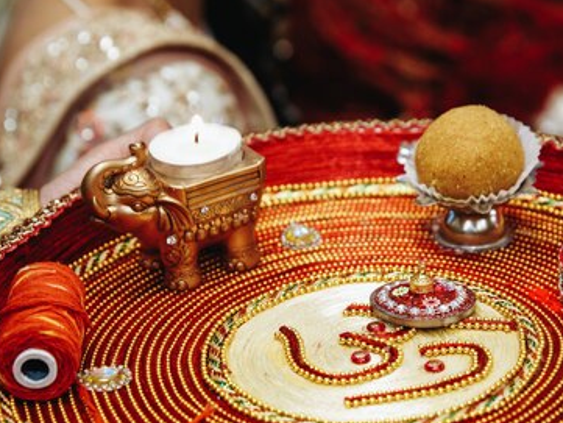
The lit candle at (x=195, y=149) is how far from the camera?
Roughly 0.710 m.

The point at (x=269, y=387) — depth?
The depth is 0.665 m.

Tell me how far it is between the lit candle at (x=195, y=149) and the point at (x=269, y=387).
Looks like 0.110 m.

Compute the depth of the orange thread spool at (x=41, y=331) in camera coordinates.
Approximately 0.657 m.

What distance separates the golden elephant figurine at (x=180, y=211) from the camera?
0.705 m, roughly.

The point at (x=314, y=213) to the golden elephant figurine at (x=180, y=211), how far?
0.104 m

